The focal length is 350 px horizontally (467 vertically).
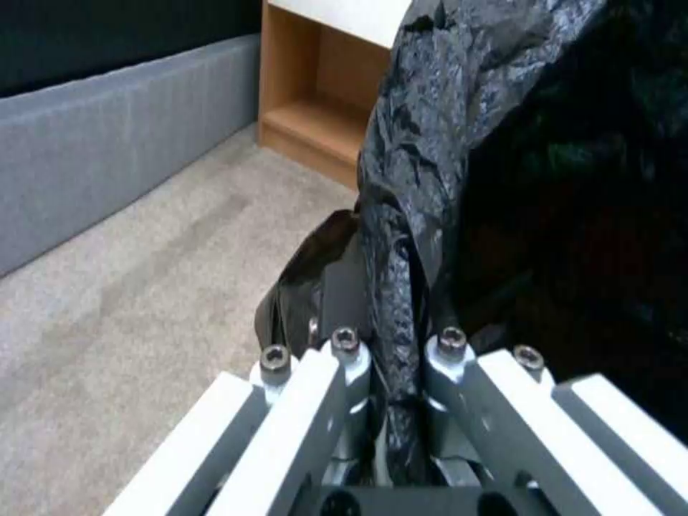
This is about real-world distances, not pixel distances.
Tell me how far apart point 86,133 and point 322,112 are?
0.604 metres

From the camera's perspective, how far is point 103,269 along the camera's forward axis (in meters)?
0.584

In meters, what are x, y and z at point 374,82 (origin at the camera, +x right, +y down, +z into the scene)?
(0.097, -0.404, 1.085)

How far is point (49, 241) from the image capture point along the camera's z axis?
58.2 centimetres

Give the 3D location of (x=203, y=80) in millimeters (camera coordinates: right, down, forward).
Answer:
(-324, -308, 816)

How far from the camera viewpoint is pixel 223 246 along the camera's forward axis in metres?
0.681

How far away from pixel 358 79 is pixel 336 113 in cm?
13.2

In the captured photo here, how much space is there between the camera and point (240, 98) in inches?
37.99

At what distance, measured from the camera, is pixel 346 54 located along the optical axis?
1.087 meters

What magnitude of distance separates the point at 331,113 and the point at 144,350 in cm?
72.6

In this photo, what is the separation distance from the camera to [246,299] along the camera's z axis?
604mm

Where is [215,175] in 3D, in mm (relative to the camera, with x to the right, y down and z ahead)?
(-303, -145, 834)

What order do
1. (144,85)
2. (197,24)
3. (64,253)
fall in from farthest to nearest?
(197,24) > (144,85) > (64,253)

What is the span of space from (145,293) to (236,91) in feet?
1.744

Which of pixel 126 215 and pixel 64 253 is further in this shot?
pixel 126 215

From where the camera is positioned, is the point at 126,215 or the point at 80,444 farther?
the point at 126,215

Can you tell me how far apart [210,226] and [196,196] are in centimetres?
9.2

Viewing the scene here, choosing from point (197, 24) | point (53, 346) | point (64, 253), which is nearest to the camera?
point (53, 346)

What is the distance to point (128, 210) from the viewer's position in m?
0.696

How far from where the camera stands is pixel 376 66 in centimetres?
107.0

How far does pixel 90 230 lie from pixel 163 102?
0.783 feet

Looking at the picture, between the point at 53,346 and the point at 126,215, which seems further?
the point at 126,215

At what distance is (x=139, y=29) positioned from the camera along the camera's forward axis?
659mm
